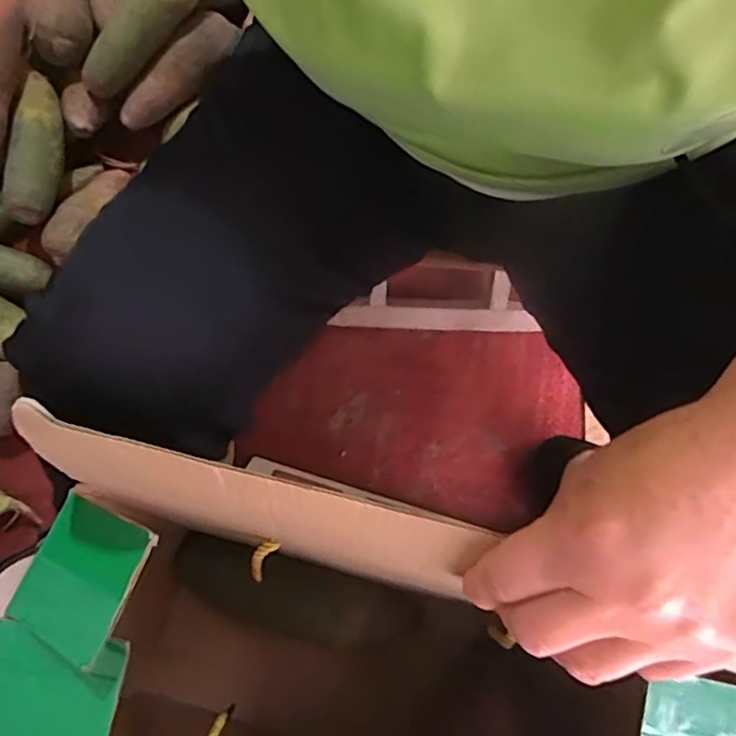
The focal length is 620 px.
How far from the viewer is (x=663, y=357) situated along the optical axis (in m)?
0.499

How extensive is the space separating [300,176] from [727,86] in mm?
223

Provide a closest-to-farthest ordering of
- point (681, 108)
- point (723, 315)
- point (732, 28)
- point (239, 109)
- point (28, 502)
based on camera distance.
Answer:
point (732, 28), point (681, 108), point (239, 109), point (723, 315), point (28, 502)

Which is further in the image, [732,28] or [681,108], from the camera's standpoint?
[681,108]

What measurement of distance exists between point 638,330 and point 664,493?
340mm

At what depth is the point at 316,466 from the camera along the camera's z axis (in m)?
0.690

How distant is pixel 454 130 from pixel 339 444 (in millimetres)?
439

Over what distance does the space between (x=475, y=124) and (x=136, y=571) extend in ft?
0.871

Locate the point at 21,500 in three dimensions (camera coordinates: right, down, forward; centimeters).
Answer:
(-36.8, 14.2, 64.9)

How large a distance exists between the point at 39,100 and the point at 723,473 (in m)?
0.793

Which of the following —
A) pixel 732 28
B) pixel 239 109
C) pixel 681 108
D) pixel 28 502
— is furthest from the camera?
pixel 28 502

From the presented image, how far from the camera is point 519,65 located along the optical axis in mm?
266

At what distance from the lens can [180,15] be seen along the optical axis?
0.729 metres

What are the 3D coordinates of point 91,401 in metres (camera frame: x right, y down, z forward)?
(-0.140, 0.017, 0.310)

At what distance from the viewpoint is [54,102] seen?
734mm

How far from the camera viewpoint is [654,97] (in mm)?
248

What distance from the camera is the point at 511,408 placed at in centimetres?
71.6

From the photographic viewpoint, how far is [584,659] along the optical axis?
21.5 cm

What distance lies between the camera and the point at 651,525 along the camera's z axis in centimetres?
19.7

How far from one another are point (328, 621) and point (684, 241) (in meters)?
0.413

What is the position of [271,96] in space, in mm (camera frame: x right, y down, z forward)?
(-58, -163, 375)

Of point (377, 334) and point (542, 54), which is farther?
point (377, 334)

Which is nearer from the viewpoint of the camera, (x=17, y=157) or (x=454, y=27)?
(x=454, y=27)
